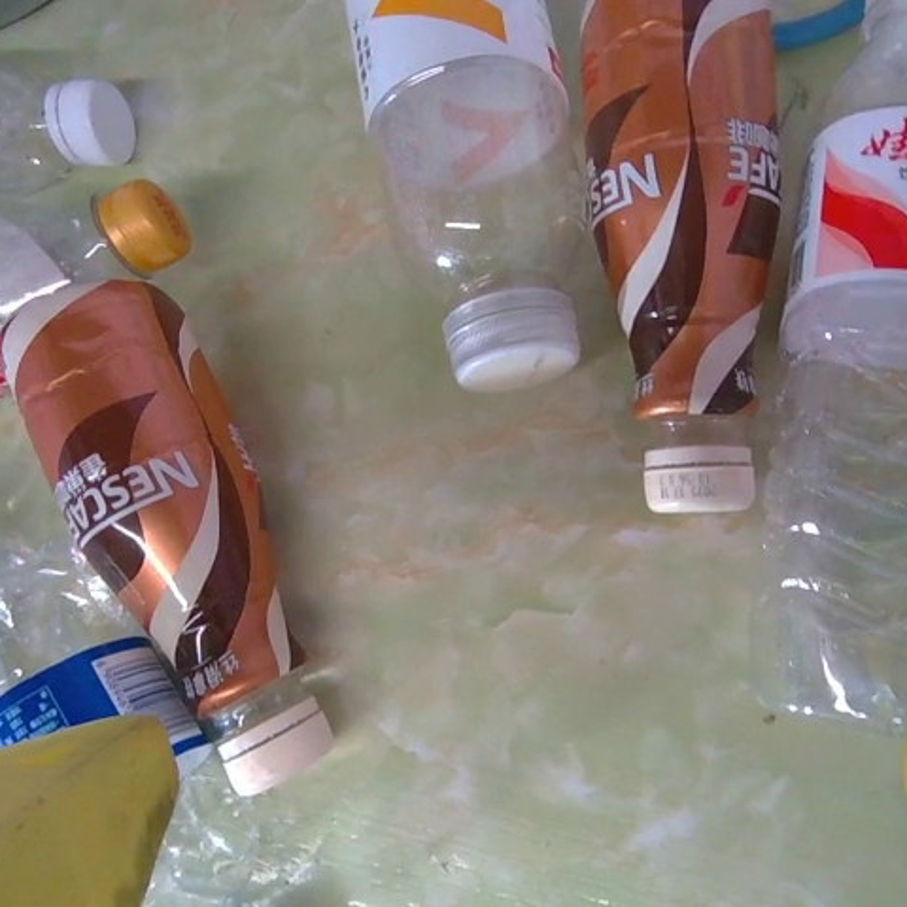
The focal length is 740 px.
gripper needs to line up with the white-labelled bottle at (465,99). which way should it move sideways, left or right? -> left
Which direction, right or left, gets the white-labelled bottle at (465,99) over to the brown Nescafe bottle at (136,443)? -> left
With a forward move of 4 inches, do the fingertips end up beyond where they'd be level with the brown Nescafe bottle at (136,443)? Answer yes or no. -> no
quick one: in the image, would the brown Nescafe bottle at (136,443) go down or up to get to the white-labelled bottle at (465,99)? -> up
